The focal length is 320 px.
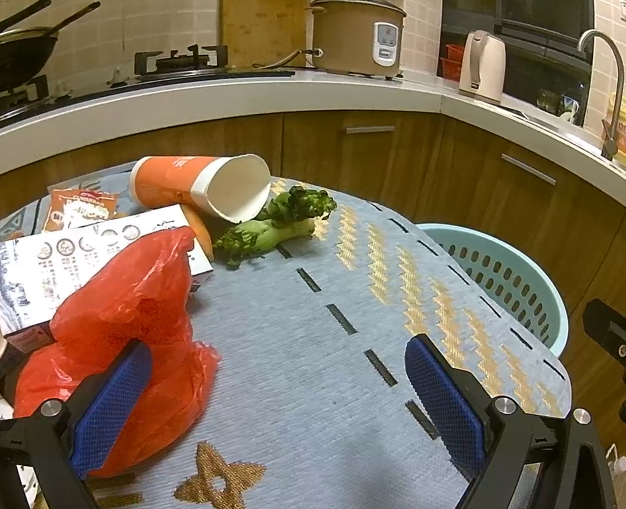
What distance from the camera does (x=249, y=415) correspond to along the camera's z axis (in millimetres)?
141

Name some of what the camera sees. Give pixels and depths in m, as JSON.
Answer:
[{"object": "orange cup", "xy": [197, 187], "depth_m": 0.209}, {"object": "snack packet", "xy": [81, 209], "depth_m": 0.241}, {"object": "cloth-covered table", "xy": [331, 375], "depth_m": 0.164}, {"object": "red plastic bag", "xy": [125, 322], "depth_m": 0.091}, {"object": "printed carton", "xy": [84, 266], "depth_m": 0.139}]

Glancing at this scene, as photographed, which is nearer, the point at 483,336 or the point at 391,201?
the point at 483,336

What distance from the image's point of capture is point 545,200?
21.51 inches

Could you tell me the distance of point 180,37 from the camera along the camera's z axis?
0.724 m

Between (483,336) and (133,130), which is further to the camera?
(133,130)

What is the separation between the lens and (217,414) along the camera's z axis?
139mm

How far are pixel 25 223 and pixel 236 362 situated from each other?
1.008 ft

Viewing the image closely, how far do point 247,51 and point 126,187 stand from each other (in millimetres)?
786

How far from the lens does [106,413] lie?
6.8cm

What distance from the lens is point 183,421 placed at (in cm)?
11.7

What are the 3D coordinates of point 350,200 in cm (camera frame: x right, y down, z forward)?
(4.0, -5.7, 33.0)

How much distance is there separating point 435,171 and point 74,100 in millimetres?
809

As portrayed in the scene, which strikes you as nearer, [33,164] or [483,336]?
[483,336]

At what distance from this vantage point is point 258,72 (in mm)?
480

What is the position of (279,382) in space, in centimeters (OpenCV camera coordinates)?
(-1.7, 6.8, 15.9)

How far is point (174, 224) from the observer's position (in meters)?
0.184

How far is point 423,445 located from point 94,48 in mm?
1043
